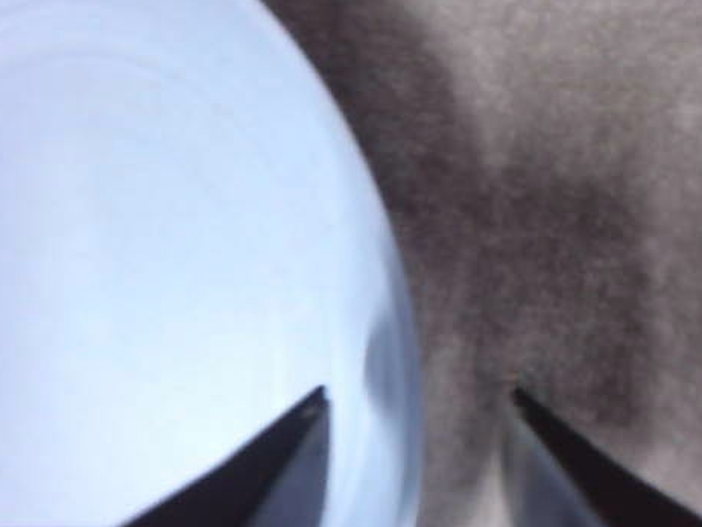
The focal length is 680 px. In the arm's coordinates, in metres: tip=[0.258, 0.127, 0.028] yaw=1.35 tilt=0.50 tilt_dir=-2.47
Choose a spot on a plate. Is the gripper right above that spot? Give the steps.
Plate: pixel (158, 254)
Where the gripper would land: (448, 416)
Gap right in the picture ≈ -0.065 m
Gap up in the picture ≈ 0.031 m
Picture right, in the arm's axes = (cos(yaw), sin(yaw)) = (cos(1.35), sin(1.35)) = (0.219, 0.976)
Picture up, in the arm's axes = (-sin(yaw), cos(yaw)) = (-0.976, 0.219)
Move = gap right · picture right + gap up · picture up = -0.065 · (0.219, 0.976) + 0.031 · (-0.976, 0.219) = (-0.044, -0.057) m
Target = tip + move = (0.258, 0.127) + (-0.044, -0.057) = (0.214, 0.070) m
Length of the move = √((-0.044)² + (-0.057)²) = 0.072 m
Lined up (within 0.02 m)? 0.072 ≥ 0.02, so no
